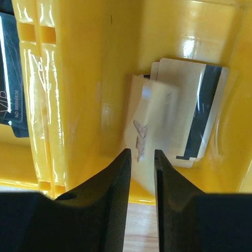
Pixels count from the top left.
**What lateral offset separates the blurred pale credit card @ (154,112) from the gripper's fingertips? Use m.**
Roughly 0.008 m right for the blurred pale credit card @ (154,112).

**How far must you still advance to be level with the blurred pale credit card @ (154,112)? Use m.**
Estimated 0.035 m.

